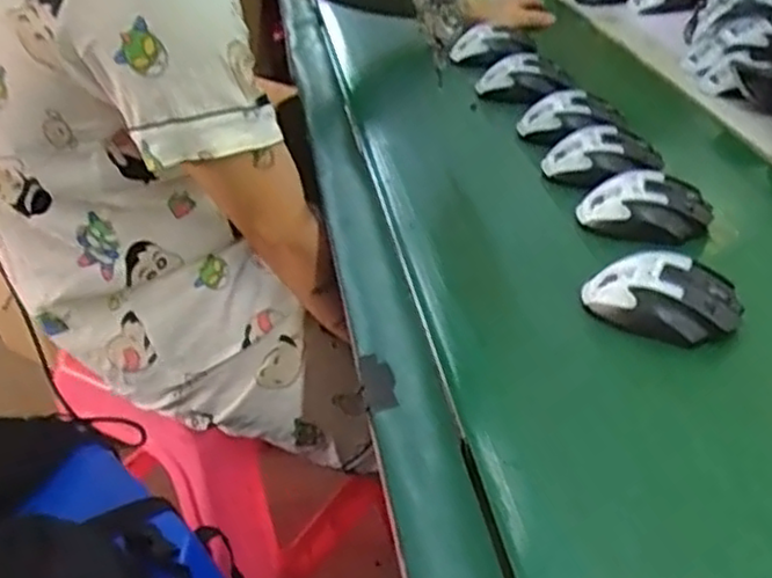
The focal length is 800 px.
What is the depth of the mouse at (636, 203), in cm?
73.3
